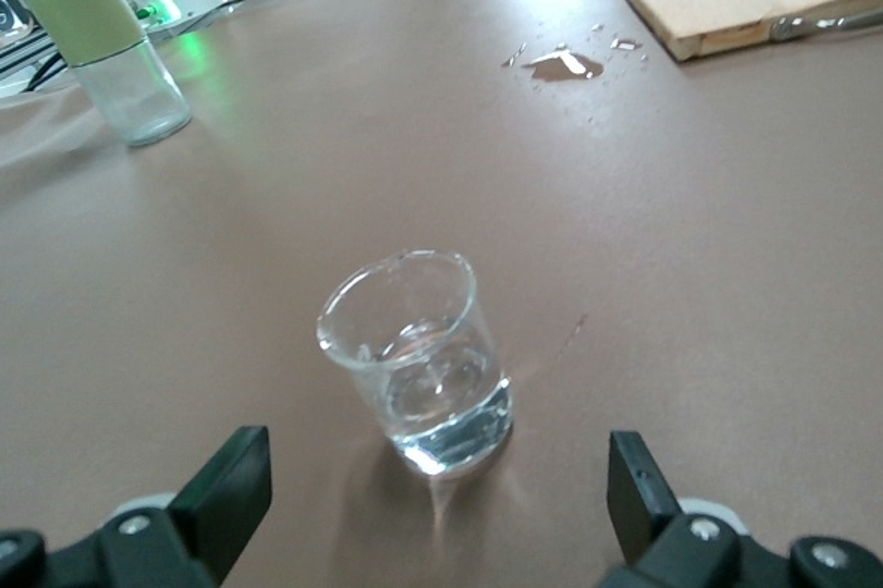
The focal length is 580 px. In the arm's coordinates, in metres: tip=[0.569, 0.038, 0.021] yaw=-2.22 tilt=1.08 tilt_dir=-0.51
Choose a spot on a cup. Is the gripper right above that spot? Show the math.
Cup: pixel (421, 364)
Going straight down, the gripper lands at: (472, 494)
Error right in the image ≈ 0.000 m
Error up in the image ≈ 0.010 m
Image right, in the arm's axes = (cos(yaw), sin(yaw)) = (cos(-2.22), sin(-2.22)) = (-0.605, -0.797)
Image up, in the arm's axes = (-sin(yaw), cos(yaw)) = (0.797, -0.605)
Move = error right * image right + error up * image up = 0.000 * (-0.605, -0.797) + 0.010 * (0.797, -0.605) = (0.008, -0.006) m
New position = tip + move = (0.569, 0.038) + (0.008, -0.006) = (0.577, 0.032) m
Length of the move = sqrt(0.008^2 + (-0.006)^2) = 0.010 m
Lined up (within 0.02 m)? 0.010 < 0.02, so yes
